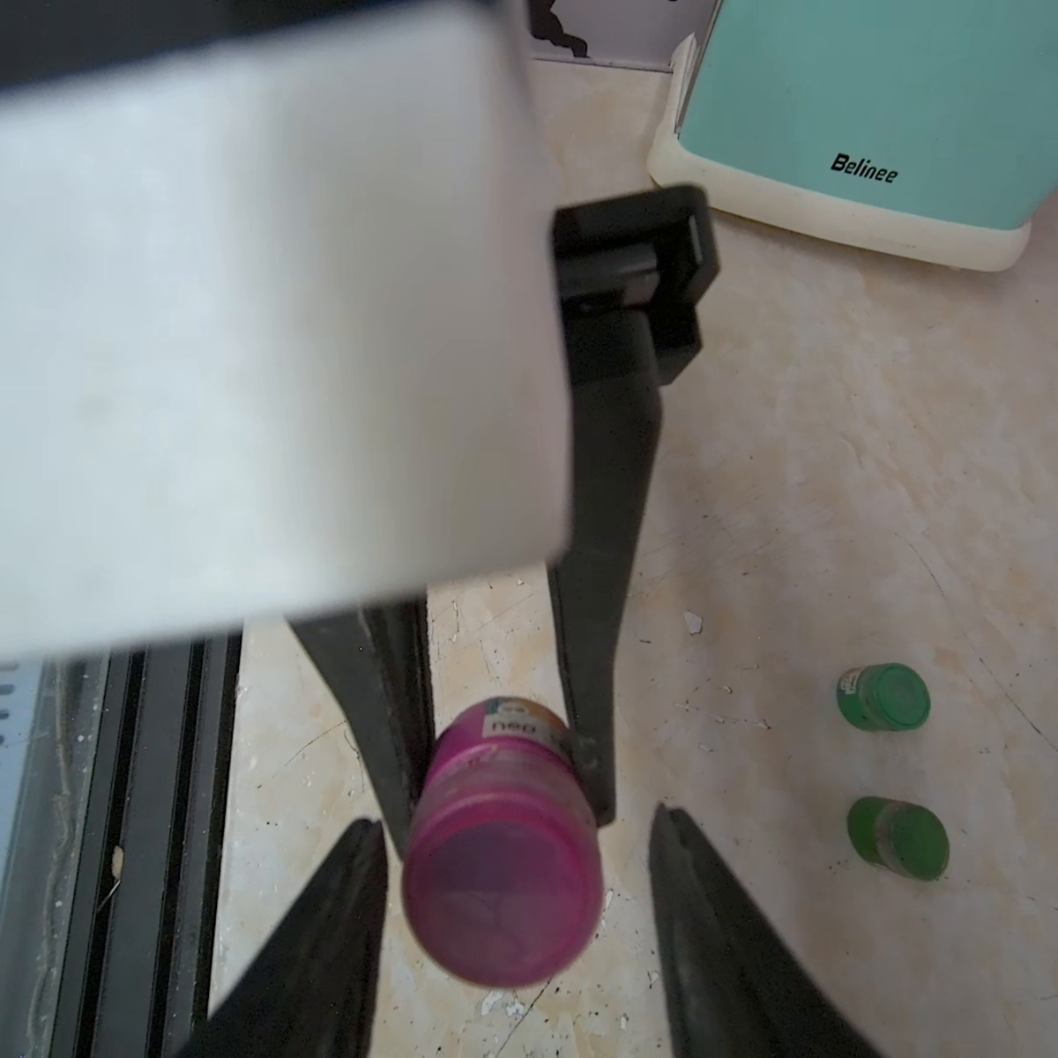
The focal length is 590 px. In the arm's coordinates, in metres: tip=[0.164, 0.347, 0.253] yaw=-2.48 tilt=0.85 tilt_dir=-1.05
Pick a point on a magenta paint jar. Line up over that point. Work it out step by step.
Magenta paint jar: pixel (503, 887)
Where the gripper would land: (518, 848)
Offset right in the image ≈ -0.001 m
Offset up in the image ≈ -0.005 m
Image right, in the arm's axes = (cos(yaw), sin(yaw)) = (cos(-2.48), sin(-2.48)) = (-0.789, -0.614)
Image up, in the arm's axes = (-sin(yaw), cos(yaw)) = (0.614, -0.789)
Move = offset right · image right + offset up · image up = -0.001 · (-0.789, -0.614) + (-0.005) · (0.614, -0.789) = (-0.002, 0.005) m
Goal = tip + move = (0.164, 0.347) + (-0.002, 0.005) = (0.162, 0.352) m
Distance to move = √((-0.002)² + 0.005²) = 0.005 m
Lined up before the move (within 0.02 m)? 0.005 < 0.02, so yes
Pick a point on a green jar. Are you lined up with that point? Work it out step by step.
Green jar: pixel (880, 692)
Where the gripper would land: (518, 848)
Offset right in the image ≈ 0.233 m
Offset up in the image ≈ 0.047 m
Image right, in the arm's axes = (cos(yaw), sin(yaw)) = (cos(-2.48), sin(-2.48)) = (-0.789, -0.614)
Image up, in the arm's axes = (-sin(yaw), cos(yaw)) = (0.614, -0.789)
Move = offset right · image right + offset up · image up = 0.233 · (-0.789, -0.614) + 0.047 · (0.614, -0.789) = (-0.155, -0.180) m
Goal = tip + move = (0.164, 0.347) + (-0.155, -0.180) = (0.009, 0.167) m
Distance to move = √((-0.155)² + (-0.180)²) = 0.238 m
Lined up (within 0.02 m)? 0.238 ≥ 0.02, so no
